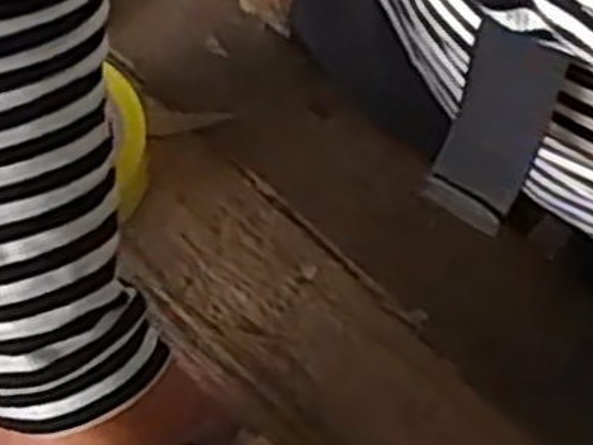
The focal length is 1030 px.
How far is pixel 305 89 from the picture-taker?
63.2 cm

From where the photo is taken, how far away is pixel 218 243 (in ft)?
1.934

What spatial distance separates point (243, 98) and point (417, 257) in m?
0.142

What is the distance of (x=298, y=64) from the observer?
639mm

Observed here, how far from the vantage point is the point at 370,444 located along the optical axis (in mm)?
555

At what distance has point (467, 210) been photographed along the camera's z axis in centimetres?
34.7

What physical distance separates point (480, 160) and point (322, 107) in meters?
0.298

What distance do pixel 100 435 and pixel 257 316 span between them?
21.1 cm

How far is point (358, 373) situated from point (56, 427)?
0.240 meters

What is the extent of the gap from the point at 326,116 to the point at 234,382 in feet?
0.567

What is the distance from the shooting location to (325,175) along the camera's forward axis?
613 mm

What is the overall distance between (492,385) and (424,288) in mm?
65

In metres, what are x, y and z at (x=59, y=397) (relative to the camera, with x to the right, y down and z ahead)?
(-0.085, 0.063, 0.357)

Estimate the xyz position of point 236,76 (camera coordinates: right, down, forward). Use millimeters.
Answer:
(-38, -89, 636)

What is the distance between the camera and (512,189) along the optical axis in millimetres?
336

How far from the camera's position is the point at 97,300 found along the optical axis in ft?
1.172

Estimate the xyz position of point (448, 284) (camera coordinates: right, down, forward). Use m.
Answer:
(0.085, 0.036, 0.595)

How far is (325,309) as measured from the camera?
580mm
